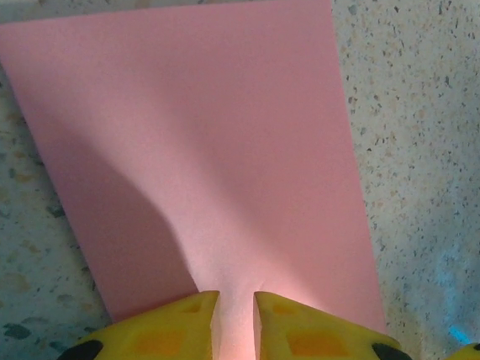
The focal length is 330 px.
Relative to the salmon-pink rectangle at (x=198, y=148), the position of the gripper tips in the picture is lower.
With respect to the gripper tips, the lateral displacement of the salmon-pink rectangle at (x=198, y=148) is 10mm to the left.
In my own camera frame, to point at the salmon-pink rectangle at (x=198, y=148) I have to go up.
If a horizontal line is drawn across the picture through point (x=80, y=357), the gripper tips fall above it.
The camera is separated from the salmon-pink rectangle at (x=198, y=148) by 88mm.
